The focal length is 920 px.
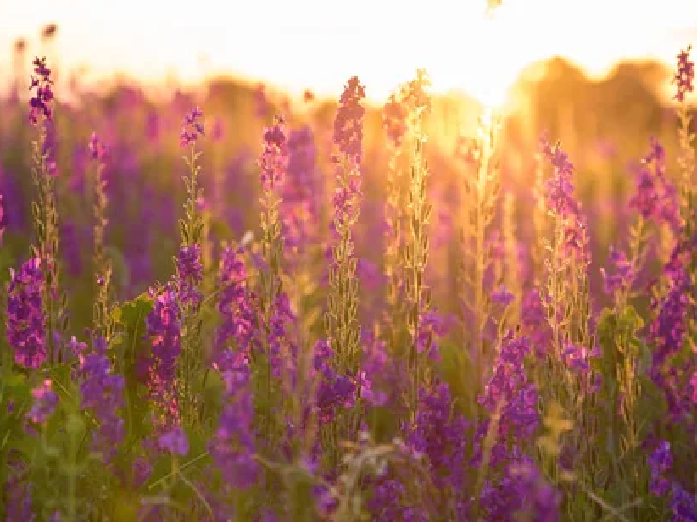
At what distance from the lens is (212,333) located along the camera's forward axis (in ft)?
12.0

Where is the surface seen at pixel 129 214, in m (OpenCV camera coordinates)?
(-2.25, -0.48, 9.37)

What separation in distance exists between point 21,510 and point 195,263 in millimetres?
979

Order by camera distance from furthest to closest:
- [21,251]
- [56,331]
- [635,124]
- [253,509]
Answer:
[635,124]
[21,251]
[56,331]
[253,509]

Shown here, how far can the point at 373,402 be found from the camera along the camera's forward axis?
3.29 meters

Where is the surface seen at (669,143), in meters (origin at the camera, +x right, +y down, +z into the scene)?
(6.48, -2.38, 19.07)

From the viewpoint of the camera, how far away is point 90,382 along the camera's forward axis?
250 cm

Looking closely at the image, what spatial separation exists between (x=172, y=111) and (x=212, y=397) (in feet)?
36.9

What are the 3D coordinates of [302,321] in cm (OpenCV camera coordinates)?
(-10, 14, 208)

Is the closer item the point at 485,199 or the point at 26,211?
the point at 485,199

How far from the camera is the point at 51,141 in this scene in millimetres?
5097

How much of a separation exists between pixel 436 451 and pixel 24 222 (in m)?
6.96

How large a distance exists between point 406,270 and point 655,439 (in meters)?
1.25

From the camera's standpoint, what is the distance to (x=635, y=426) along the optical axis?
333 centimetres

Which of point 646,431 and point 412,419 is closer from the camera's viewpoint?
point 412,419

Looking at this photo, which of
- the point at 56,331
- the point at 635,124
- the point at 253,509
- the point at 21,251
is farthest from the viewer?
the point at 635,124

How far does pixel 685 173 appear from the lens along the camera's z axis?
9.76 ft

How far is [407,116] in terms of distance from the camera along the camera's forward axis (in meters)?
3.39

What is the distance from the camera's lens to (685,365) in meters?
3.54

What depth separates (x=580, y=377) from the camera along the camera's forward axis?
9.97ft

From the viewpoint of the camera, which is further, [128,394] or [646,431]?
[646,431]

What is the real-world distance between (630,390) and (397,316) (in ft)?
4.20

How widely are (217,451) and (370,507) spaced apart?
104 cm
